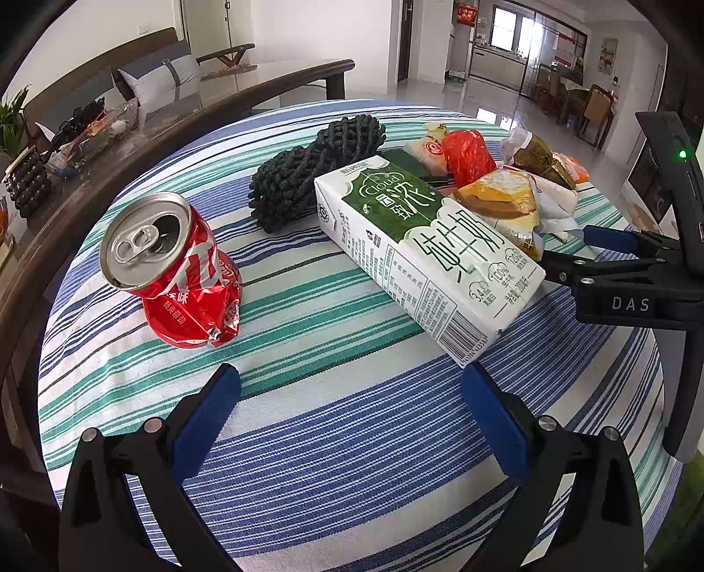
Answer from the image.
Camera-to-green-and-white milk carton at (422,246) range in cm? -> Depth: 10.6 cm.
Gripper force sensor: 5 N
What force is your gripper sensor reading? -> 5 N
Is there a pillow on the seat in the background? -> Yes, there is.
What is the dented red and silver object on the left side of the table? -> It is a crushed drink can.
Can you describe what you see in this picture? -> A round table with a striped cloth holds a crushed red can, a green-and-white carton, a black braided object and some crumpled wrappers, with a home interior behind it.
